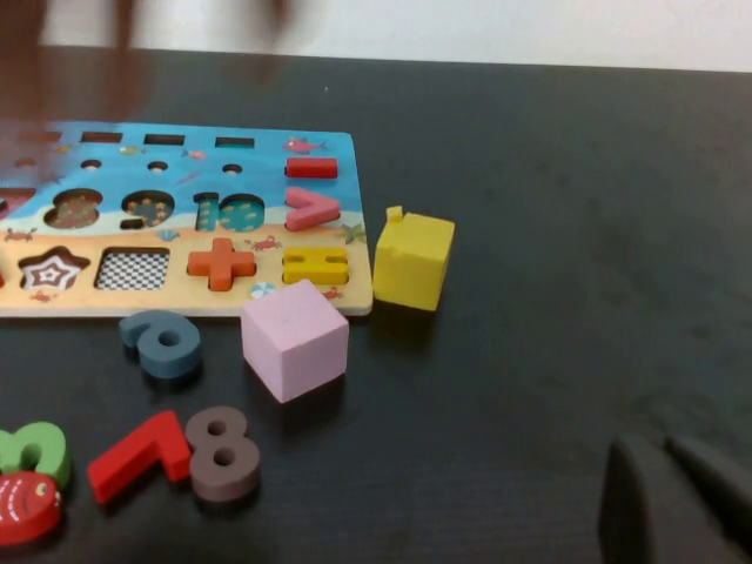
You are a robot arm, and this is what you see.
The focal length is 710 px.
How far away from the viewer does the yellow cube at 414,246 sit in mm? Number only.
319

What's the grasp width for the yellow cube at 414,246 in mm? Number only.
32

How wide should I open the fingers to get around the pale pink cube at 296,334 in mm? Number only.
45

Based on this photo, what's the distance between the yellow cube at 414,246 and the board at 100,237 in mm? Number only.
153

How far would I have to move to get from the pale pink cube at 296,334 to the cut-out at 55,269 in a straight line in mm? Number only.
130

